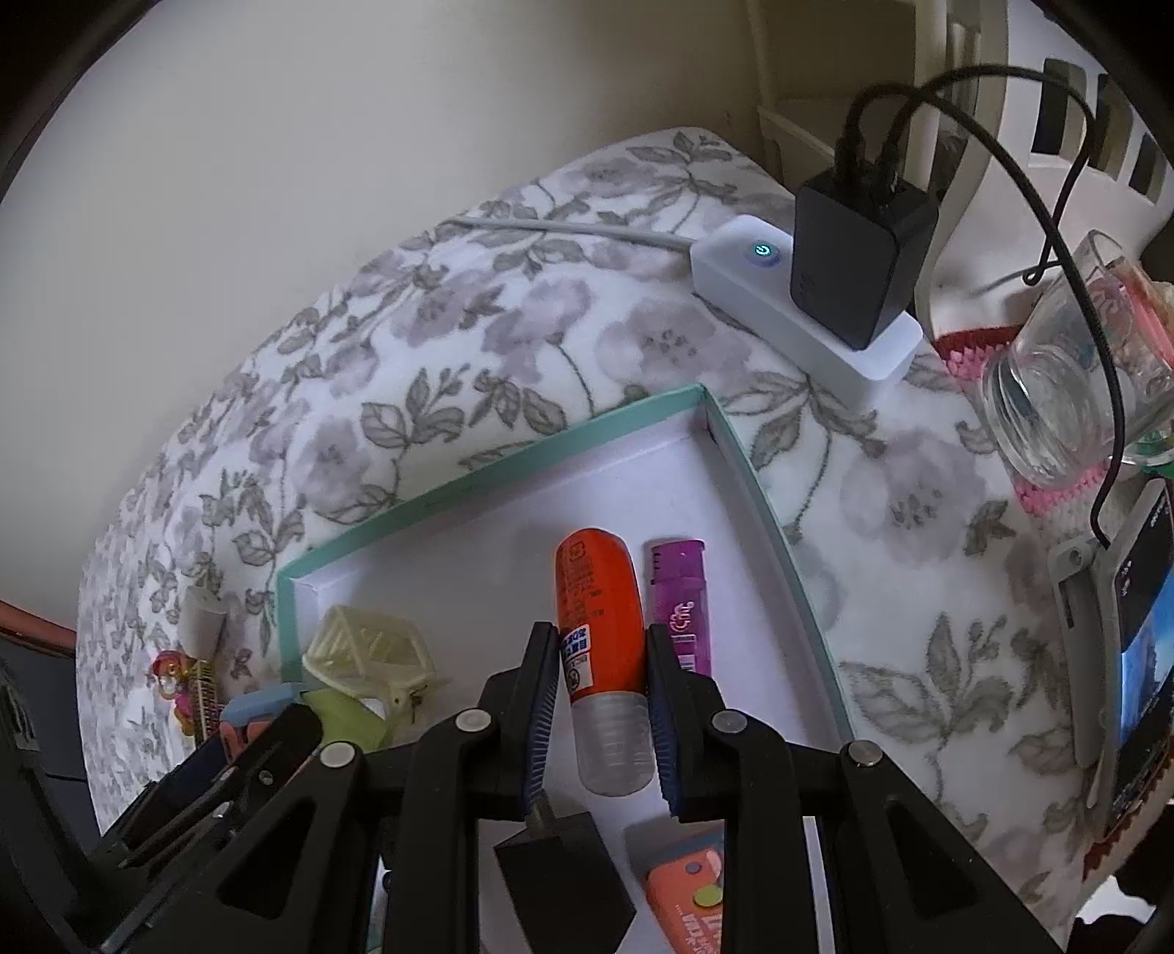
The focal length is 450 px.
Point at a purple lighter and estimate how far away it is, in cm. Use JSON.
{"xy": [679, 574], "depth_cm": 15.9}
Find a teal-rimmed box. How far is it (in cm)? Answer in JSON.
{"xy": [621, 422], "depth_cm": 17.2}
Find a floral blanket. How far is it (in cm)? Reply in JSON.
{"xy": [467, 346], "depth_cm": 24.4}
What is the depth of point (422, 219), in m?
0.316
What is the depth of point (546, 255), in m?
0.253
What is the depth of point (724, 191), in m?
0.239
